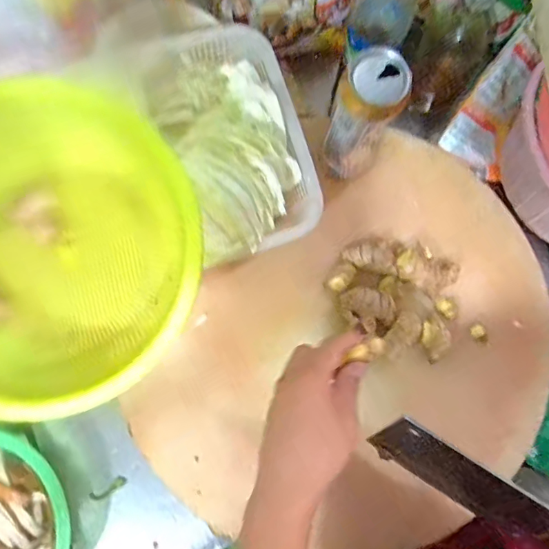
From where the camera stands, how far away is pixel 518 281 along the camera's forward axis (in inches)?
20.47

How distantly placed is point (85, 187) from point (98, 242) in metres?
0.049

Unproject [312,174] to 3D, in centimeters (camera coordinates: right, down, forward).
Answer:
(3.8, -10.0, 47.7)

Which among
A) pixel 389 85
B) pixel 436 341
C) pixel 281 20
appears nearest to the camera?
pixel 389 85

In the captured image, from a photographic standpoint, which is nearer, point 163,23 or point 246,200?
point 246,200

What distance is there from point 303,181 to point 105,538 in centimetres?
41.8

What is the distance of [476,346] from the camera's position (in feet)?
1.661

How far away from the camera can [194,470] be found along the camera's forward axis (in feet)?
1.548

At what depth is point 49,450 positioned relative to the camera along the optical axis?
518mm

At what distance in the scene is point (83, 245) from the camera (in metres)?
0.434

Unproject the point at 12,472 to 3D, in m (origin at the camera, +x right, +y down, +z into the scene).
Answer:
(-0.257, 0.193, 0.467)

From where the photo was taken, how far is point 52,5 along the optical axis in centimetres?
46.7

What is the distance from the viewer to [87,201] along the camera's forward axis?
427mm

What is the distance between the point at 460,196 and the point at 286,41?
0.275 m

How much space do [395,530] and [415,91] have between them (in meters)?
0.510

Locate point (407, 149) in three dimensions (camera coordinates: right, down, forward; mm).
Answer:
(157, -148, 566)

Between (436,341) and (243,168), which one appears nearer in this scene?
(243,168)

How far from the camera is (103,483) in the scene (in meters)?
0.506

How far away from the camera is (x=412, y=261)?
1.632ft

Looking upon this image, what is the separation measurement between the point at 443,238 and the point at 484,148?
0.145 meters

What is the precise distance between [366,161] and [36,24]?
1.236ft

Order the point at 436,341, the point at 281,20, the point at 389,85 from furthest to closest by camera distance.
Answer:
1. the point at 281,20
2. the point at 436,341
3. the point at 389,85
